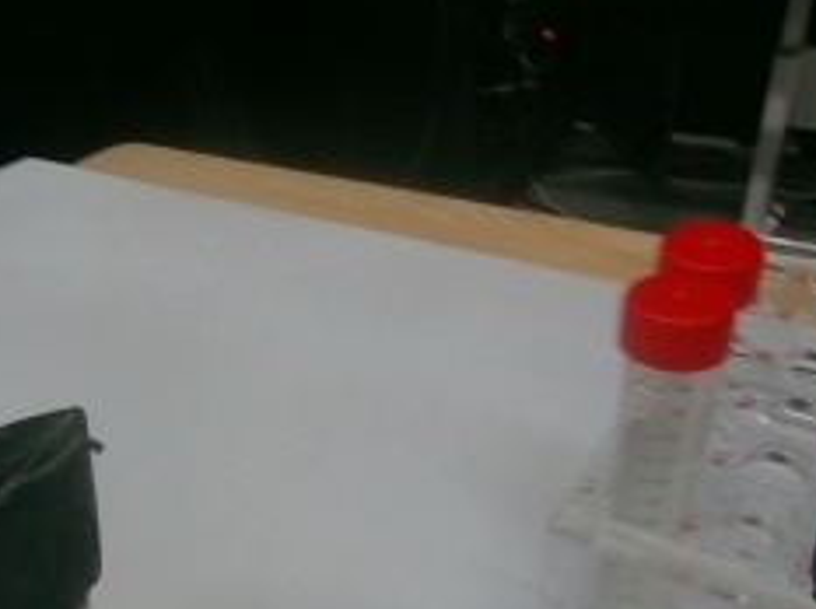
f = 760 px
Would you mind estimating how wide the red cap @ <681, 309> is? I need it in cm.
2 cm
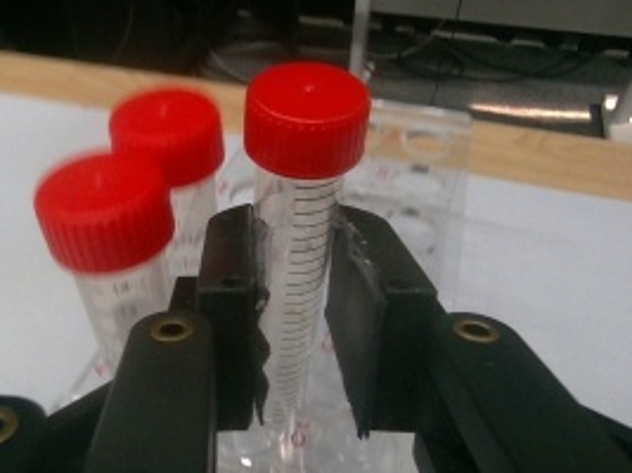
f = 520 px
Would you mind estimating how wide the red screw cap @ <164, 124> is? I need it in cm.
2 cm
